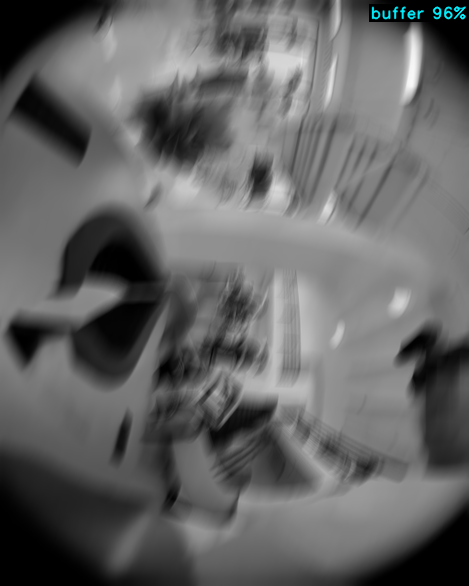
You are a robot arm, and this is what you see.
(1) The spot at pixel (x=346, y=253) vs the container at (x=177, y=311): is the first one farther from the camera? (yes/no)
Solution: Yes
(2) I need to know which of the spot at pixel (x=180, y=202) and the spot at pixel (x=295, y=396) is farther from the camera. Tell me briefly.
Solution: Looks like the spot at pixel (x=295, y=396).
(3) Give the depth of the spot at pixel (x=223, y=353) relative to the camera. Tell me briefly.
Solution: I'd estimate 275.5 centimetres.
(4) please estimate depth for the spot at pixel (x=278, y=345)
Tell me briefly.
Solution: Roughly 528.9 centimetres.
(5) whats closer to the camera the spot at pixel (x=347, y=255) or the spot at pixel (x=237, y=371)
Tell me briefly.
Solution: The spot at pixel (x=347, y=255).
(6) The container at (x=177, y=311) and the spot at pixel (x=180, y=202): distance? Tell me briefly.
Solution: The distance is about 56.4 centimetres.
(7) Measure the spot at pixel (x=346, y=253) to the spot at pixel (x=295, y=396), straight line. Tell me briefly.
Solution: About 221.0 centimetres, straight-line.
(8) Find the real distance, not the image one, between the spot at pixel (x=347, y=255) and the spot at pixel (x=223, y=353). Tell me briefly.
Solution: Around 278.6 centimetres, point to point.
